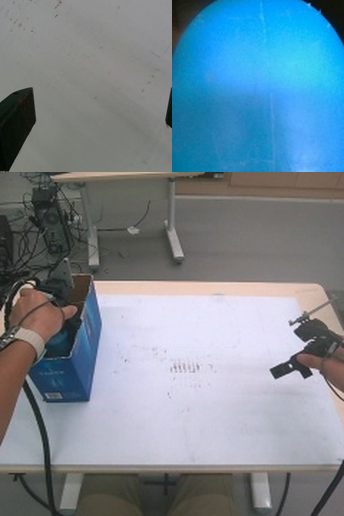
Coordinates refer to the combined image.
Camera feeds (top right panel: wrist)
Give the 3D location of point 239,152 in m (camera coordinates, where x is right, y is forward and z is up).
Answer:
(-0.005, 0.067, -0.017)

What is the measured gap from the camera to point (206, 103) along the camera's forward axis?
2.78 inches

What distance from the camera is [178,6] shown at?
20.3 centimetres

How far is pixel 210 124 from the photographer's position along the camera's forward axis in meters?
0.069

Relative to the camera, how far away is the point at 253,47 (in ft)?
0.247

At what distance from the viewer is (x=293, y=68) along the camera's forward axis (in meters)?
0.075

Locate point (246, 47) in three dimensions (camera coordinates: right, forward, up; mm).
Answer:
(-4, 75, 11)

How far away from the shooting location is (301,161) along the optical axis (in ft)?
0.222

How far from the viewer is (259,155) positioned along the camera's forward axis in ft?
0.218

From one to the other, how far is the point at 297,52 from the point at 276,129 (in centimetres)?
2.3

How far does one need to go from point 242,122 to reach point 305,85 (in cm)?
2.0

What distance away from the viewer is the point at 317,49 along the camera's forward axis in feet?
0.262

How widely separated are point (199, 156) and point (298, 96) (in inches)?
1.22
